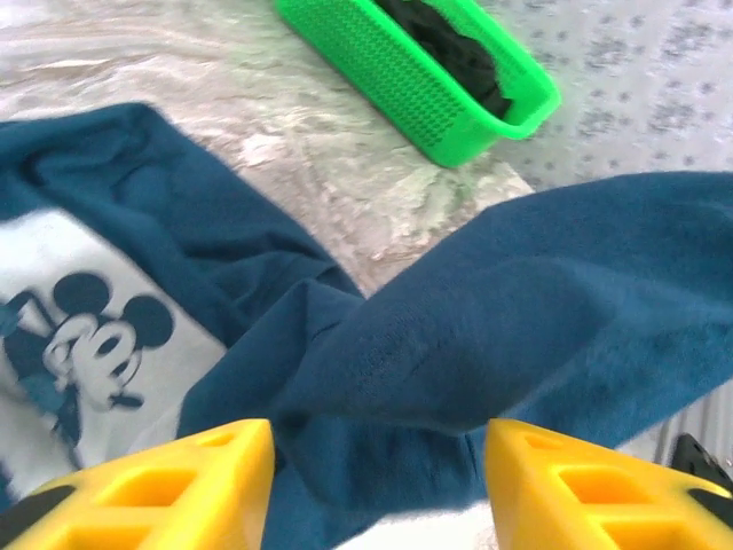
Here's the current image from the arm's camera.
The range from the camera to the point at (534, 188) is 69.6 cm.
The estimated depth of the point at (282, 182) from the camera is 39.6 cm.
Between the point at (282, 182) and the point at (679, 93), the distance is 50.0 cm.
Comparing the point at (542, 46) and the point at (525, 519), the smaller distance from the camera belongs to the point at (525, 519).
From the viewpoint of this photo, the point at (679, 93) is 54.5 cm away.
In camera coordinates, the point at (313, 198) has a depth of 40.4 cm.
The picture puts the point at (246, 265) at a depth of 30.1 cm.
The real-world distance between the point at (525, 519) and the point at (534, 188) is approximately 68.8 cm.
